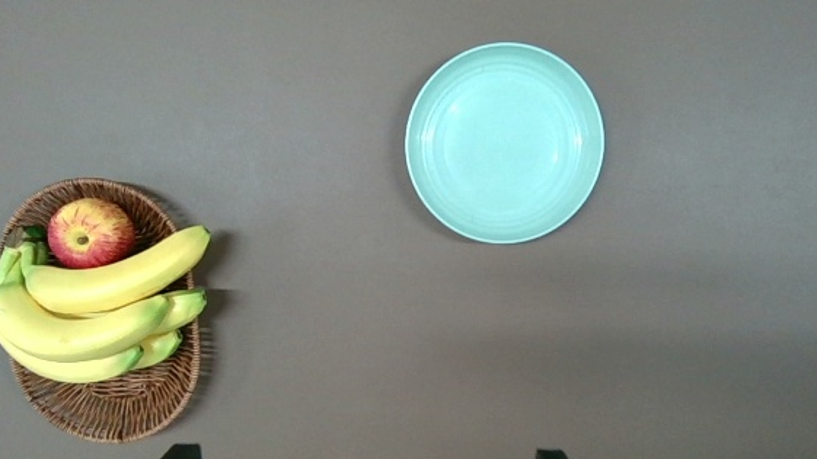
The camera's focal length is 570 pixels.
The true width of the mint-green plate at (506, 128) is 19.7 cm.
The z-distance from the camera to the brown wicker basket at (130, 407) is 61.0 cm.
The estimated depth of the mint-green plate at (506, 128) from the camera is 58.3 cm.
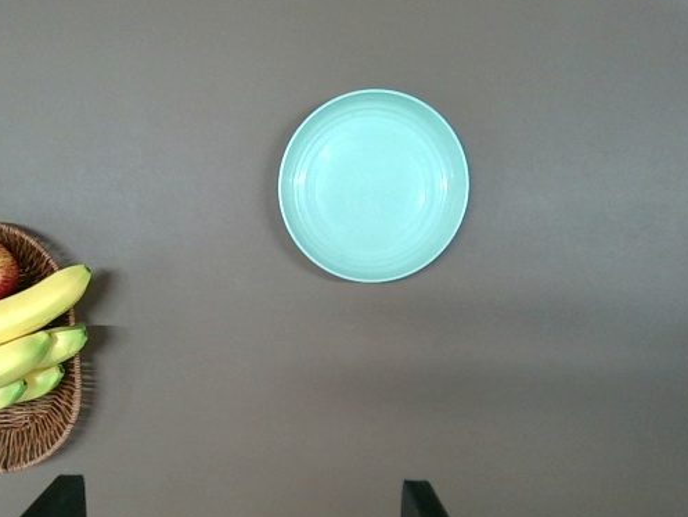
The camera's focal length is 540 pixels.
The z-distance from the camera to the brown wicker basket at (7, 440) is 60.6 cm.
The estimated depth of the mint-green plate at (374, 168) from the camera is 57.8 cm.
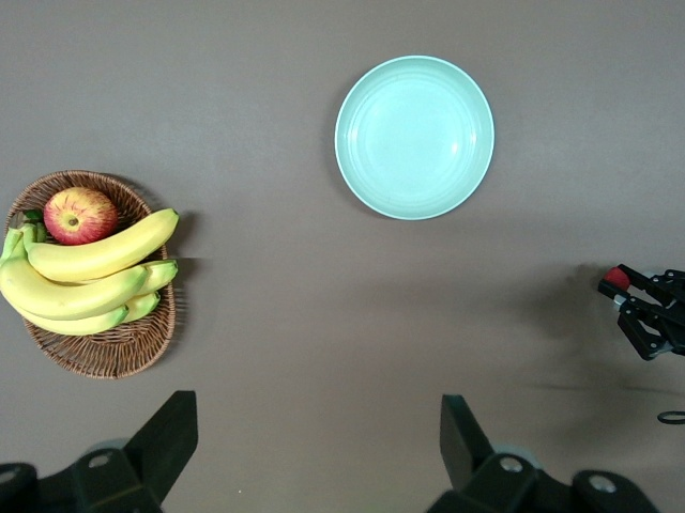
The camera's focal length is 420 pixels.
The z-distance from the camera to the brown wicker basket at (115, 353) is 57.2 cm.
The estimated depth of the mint-green plate at (414, 127) from the camera is 53.2 cm.
